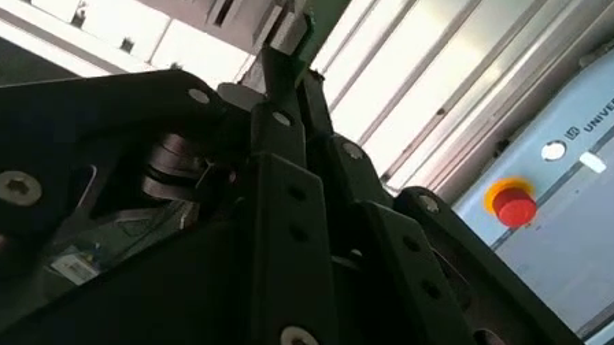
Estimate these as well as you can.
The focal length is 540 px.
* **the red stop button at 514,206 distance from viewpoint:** 39.7cm
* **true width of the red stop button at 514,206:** 3.1cm
